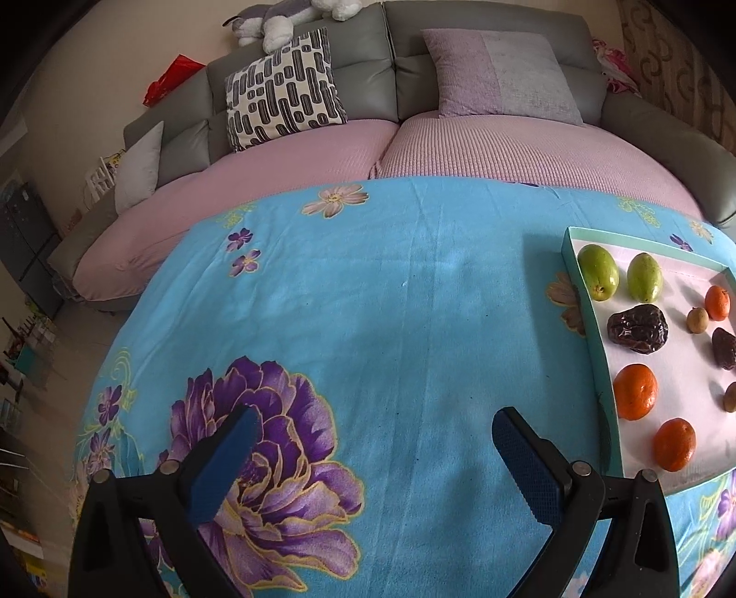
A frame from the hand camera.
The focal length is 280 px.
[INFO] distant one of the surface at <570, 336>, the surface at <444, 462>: the surface at <570, 336>
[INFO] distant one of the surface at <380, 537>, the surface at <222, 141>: the surface at <222, 141>
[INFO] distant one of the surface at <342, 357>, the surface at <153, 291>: the surface at <153, 291>
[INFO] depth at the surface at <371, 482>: 14 cm
